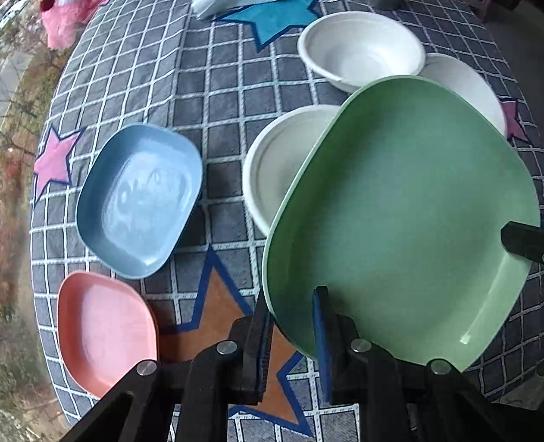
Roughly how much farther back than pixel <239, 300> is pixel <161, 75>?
Around 4.8 centimetres deeper.

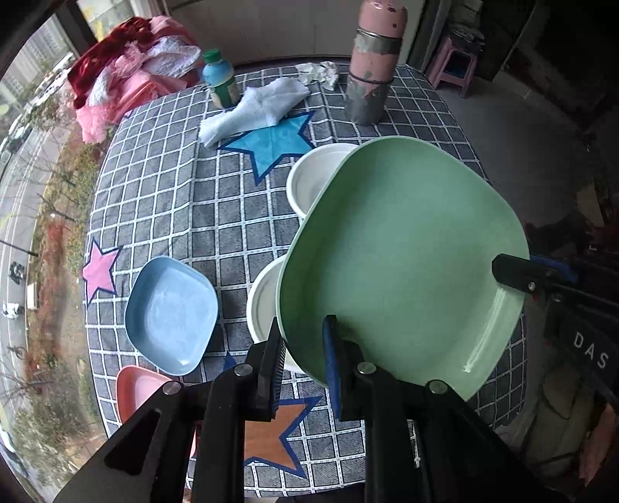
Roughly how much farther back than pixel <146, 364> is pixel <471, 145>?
Around 7.1 centimetres deeper.

